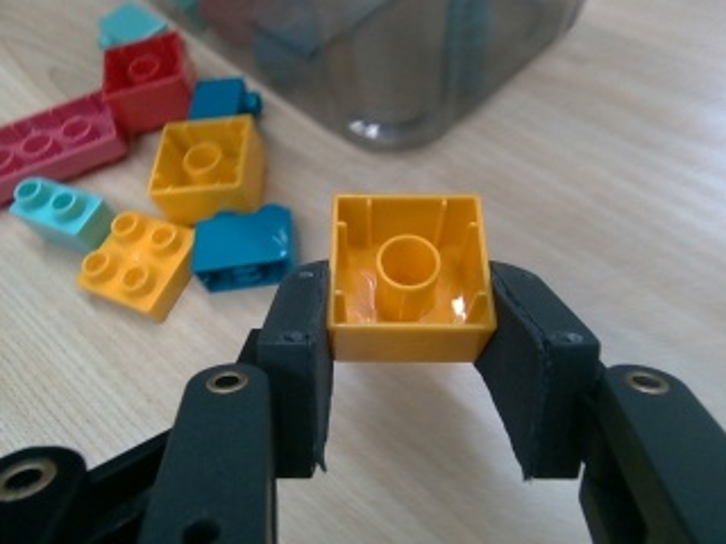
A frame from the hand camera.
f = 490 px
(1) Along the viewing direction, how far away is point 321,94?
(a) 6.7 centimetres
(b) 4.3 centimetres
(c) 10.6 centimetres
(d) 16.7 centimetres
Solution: d
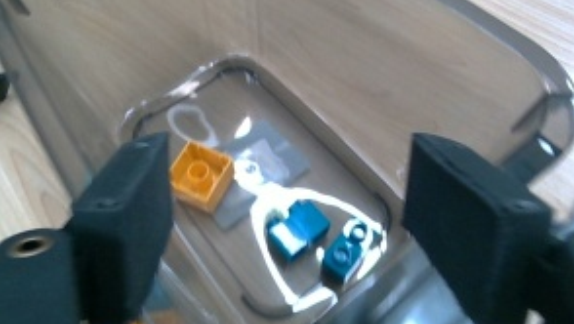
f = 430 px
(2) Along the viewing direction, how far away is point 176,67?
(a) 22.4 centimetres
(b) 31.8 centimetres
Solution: b
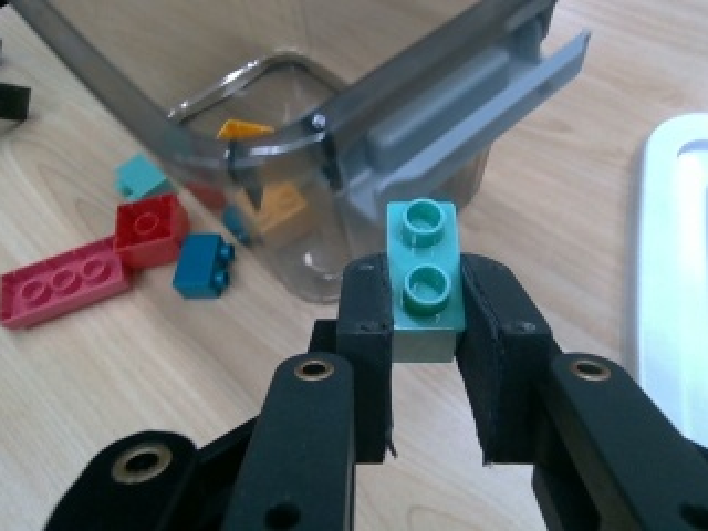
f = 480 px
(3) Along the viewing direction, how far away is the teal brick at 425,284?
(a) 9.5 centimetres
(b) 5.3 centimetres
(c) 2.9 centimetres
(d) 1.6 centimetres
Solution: a
